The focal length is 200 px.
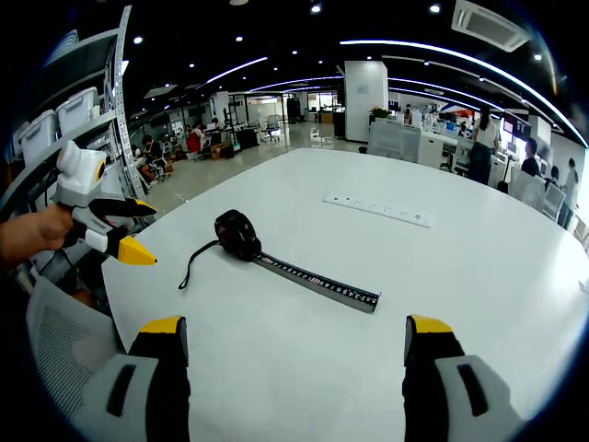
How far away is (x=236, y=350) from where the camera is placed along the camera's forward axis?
0.21 metres

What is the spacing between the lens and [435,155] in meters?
2.40

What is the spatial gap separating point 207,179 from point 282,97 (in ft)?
13.45

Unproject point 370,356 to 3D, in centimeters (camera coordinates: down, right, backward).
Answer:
(16.0, 9.0, -19.2)

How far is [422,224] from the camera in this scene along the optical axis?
1.350 ft

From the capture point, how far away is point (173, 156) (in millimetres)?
4584

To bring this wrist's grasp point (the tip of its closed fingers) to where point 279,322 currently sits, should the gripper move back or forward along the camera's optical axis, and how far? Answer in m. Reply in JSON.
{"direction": "forward", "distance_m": 0.122}

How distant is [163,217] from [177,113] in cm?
644.3

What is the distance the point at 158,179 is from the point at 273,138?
3.36 m

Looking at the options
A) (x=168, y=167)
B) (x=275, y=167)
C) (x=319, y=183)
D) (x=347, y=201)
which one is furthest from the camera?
(x=168, y=167)

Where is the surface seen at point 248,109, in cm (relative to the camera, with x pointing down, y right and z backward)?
(-385.1, -159.4, -528.8)

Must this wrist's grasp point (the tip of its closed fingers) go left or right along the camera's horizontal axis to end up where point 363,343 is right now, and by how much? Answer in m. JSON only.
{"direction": "right", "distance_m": 0.079}

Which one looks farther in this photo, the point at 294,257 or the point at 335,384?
the point at 294,257

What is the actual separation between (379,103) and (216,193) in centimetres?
563.8

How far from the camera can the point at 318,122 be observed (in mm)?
5560

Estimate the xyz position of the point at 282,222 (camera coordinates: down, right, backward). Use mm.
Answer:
(-14, -36, -458)

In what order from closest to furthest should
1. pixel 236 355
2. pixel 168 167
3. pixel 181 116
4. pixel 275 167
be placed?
1. pixel 236 355
2. pixel 275 167
3. pixel 168 167
4. pixel 181 116

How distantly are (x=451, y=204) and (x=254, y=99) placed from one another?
6630mm

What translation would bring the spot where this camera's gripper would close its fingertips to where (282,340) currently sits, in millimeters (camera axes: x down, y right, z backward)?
(84, -24, -99)

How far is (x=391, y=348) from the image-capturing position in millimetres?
195

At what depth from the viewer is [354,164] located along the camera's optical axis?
81.7 cm

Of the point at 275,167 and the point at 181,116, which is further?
the point at 181,116

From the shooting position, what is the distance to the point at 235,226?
0.33 m

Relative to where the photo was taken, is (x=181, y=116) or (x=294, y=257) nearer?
(x=294, y=257)

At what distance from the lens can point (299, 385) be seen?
17.1 centimetres

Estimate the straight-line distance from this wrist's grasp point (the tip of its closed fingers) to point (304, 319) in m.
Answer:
0.14

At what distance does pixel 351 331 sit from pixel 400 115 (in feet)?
20.23
